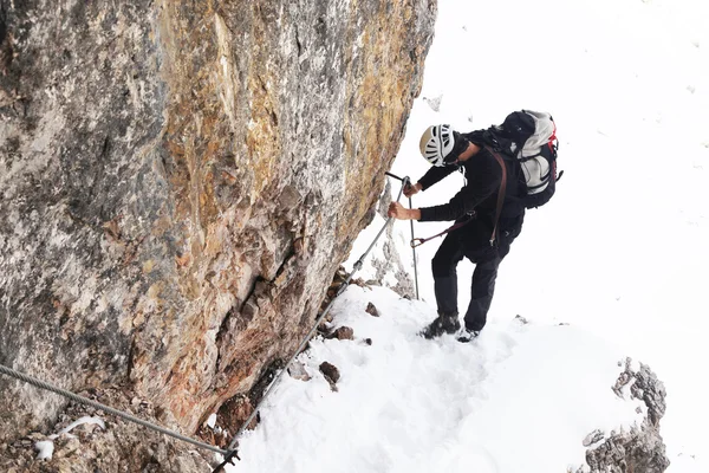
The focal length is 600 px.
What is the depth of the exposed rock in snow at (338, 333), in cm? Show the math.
Edge pixels: (326, 337), (354, 337)
Actual size ≈ 29.1 cm
Size in the image = 354 - 326 = 28 px
Depth = focal length * actual size / size in the image = 600 * 29.1 / 28 = 623.6 cm
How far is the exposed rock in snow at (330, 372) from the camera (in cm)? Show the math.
Edge pixels: (321, 362), (336, 383)
Actual size ≈ 24.9 cm
Size in the image = sqrt((336 - 321)^2 + (383 - 362)^2) = 26 px
Depth = focal length * actual size / size in the image = 600 * 24.9 / 26 = 574.6 cm
